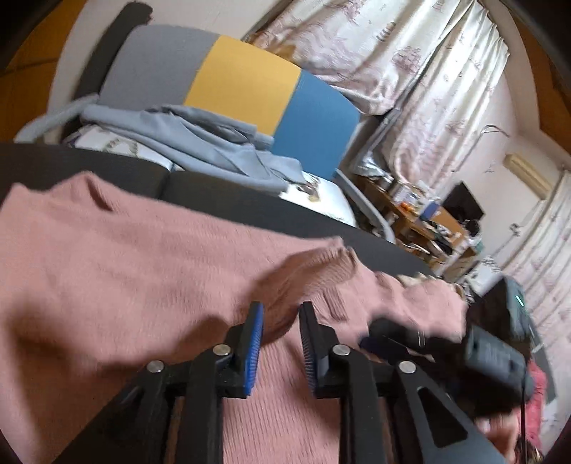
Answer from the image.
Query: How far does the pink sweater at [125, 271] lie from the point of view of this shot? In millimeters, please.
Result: 134 mm
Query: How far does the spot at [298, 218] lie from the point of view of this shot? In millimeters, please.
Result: 398 mm
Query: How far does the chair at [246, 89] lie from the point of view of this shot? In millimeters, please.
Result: 665 mm
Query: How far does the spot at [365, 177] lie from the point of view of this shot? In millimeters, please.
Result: 1287 mm
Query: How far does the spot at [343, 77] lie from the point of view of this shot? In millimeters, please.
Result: 823 mm
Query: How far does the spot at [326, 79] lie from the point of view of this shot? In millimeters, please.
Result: 832 mm
